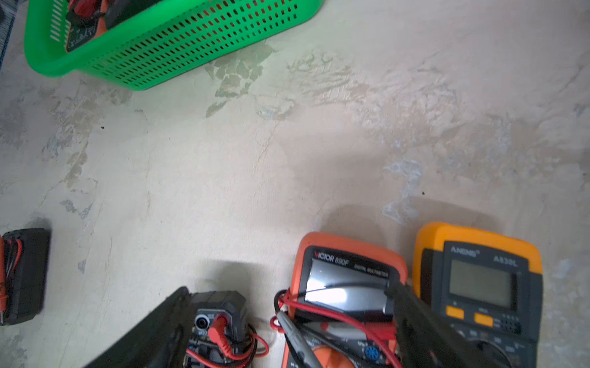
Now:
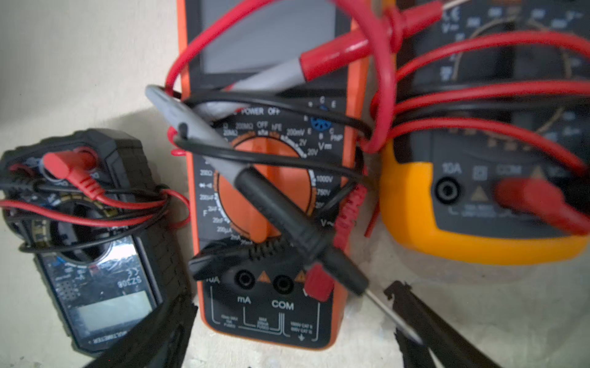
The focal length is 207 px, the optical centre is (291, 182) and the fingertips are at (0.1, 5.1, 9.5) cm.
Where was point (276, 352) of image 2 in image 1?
out of view
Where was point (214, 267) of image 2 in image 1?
out of view
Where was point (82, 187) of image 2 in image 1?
[223, 349]
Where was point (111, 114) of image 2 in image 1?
[220, 257]
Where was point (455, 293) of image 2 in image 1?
out of view
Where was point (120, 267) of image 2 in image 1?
out of view
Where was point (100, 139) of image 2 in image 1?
[232, 309]
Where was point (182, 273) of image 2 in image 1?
out of view
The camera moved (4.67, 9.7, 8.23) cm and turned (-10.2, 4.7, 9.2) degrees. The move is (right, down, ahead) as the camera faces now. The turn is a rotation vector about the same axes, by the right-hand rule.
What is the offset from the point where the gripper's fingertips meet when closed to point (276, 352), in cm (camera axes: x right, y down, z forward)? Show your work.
Match in image 1: out of view, so can't triangulate
Estimated depth ≈ 13.6 cm
Right of the camera ≈ -1.0 cm
Down from the camera ≈ 10.4 cm
Offset = (right, down, depth) − fingertips = (-1.0, 10.4, 13.6) − (0.1, 5.1, 9.5) = (-1.1, 5.3, 4.1) cm
Would the fingertips close on that exact spot? no
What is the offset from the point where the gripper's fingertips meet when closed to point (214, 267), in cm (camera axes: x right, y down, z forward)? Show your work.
Match in image 1: out of view, so can't triangulate
Estimated depth ≈ 9.1 cm
Right of the camera ≈ -3.4 cm
Down from the camera ≈ 3.5 cm
Offset = (right, down, depth) − fingertips = (-3.4, 3.5, 9.1) − (0.1, 5.1, 9.5) = (-3.5, -1.6, -0.4) cm
Would the fingertips close on that exact spot? maybe
